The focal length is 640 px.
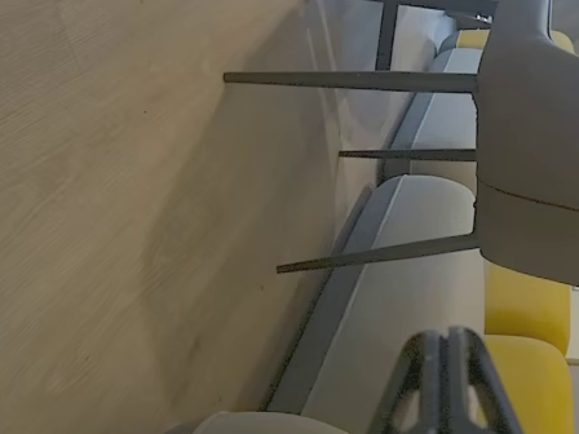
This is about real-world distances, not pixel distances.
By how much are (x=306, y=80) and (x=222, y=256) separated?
1.044ft

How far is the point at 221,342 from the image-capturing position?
3.546 ft

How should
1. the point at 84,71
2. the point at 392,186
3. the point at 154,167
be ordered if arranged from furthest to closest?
1. the point at 392,186
2. the point at 154,167
3. the point at 84,71

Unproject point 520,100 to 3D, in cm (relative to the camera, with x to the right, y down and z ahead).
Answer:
(36.0, -19.1, 96.8)

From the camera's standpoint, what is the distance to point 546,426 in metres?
1.740

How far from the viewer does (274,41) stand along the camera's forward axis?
127.5cm

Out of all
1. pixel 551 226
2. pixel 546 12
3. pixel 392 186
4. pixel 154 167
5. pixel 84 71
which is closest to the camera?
pixel 84 71

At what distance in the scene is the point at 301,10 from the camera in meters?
1.399

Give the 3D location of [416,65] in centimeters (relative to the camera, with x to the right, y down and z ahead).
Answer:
(47.2, -57.5, 238.3)

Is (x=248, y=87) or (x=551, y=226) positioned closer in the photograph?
(x=551, y=226)

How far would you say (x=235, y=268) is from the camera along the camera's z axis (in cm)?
112.4

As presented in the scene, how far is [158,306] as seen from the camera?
3.015 ft

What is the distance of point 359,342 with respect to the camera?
1.240 meters

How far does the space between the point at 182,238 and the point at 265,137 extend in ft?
1.098

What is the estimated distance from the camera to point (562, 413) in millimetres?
1819

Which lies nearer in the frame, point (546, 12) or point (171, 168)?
point (171, 168)

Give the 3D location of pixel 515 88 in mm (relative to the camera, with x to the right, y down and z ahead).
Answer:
(353, -210, 973)

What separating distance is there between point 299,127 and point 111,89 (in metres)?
0.599

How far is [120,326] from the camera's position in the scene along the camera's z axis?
0.847 m

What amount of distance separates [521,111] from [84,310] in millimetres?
676

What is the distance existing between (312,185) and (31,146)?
80.5 cm

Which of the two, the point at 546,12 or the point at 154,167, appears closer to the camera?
the point at 154,167

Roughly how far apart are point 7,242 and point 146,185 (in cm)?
23.6
